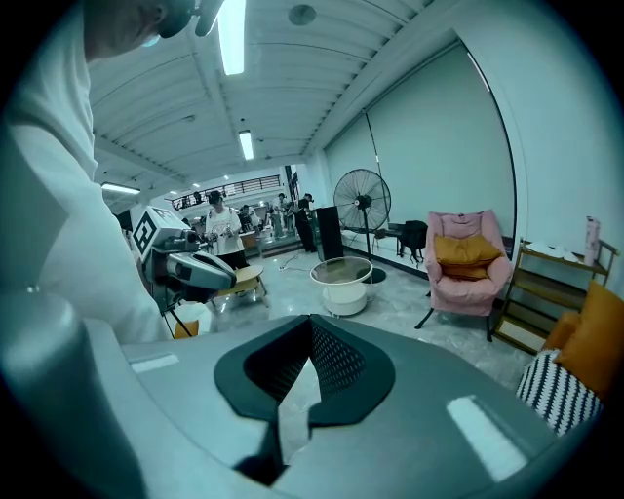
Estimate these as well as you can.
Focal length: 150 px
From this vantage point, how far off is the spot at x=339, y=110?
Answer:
~2.11 metres
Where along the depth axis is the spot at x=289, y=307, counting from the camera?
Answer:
~1.67 metres
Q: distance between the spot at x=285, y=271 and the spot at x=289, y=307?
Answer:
~1.21 metres
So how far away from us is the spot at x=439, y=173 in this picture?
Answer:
~1.28 metres
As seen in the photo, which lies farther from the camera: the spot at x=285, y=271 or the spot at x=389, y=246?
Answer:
The spot at x=285, y=271
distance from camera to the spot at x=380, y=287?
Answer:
~1.69 metres
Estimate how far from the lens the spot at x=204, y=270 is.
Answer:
~0.19 metres
